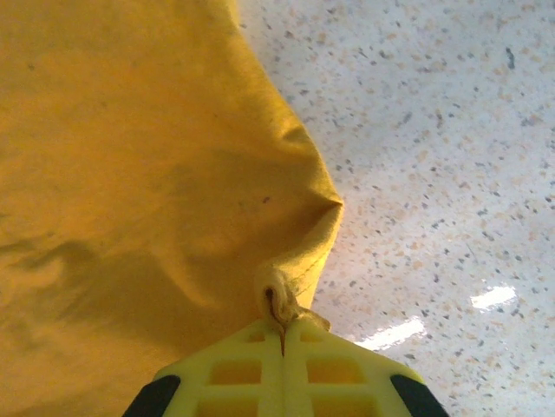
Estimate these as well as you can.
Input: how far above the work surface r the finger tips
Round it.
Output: I'd estimate 7 centimetres.
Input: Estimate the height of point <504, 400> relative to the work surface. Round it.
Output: It's 0 centimetres up.
